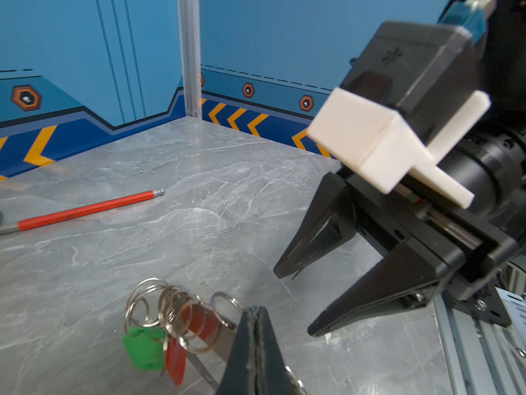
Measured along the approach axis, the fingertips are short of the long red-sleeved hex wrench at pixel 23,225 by 20.0 centimetres.
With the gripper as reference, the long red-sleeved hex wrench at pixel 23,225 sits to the left.
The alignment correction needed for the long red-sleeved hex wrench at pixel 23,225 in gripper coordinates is 32.1 centimetres left and 8.9 centimetres down.
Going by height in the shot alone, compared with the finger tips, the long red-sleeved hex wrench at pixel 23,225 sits higher.
